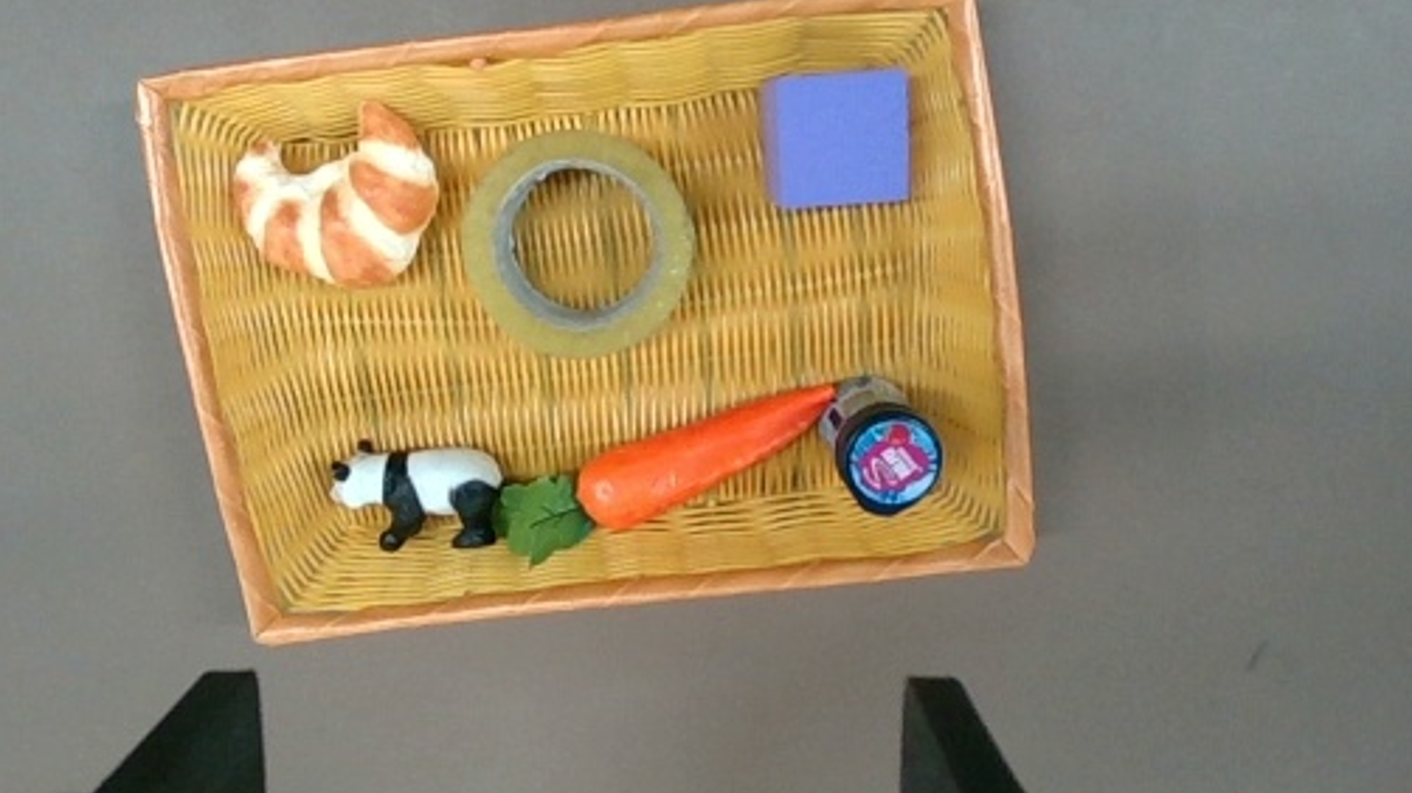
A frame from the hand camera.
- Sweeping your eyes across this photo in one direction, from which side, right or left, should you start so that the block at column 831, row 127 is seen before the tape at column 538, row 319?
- Right.
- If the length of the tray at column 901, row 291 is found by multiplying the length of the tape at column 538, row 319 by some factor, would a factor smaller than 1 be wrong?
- Yes.
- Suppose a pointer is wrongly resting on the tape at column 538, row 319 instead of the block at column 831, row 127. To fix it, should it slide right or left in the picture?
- Right.
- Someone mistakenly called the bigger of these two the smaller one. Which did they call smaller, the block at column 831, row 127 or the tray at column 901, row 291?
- The tray.
